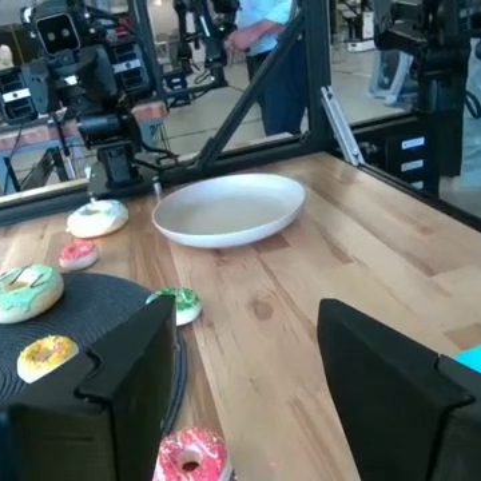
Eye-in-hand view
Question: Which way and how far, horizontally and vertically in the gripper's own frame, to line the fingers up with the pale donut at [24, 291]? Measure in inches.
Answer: Left 8.2 inches, then down 5.5 inches

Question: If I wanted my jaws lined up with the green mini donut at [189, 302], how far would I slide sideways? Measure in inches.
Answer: Left 1.5 inches

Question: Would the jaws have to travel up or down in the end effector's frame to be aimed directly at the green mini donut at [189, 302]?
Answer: Down

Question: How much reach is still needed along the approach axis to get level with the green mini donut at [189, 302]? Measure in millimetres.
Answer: 265 millimetres

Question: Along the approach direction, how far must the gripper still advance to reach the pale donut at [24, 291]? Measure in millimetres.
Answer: 301 millimetres

